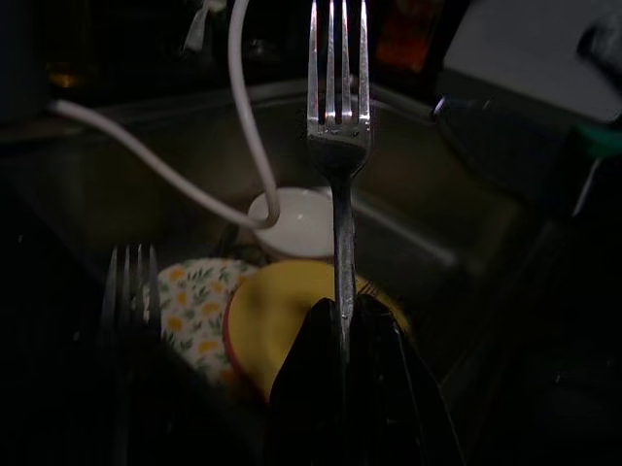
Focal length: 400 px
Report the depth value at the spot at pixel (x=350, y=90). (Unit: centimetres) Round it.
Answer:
13 centimetres
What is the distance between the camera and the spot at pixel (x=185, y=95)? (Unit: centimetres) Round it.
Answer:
40 centimetres
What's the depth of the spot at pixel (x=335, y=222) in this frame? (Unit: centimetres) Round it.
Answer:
12 centimetres
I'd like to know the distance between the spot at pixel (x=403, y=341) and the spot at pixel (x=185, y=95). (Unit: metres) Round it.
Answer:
0.38 metres
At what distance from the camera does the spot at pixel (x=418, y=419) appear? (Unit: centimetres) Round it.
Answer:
7 centimetres
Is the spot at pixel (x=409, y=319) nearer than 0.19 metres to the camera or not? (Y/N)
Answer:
N
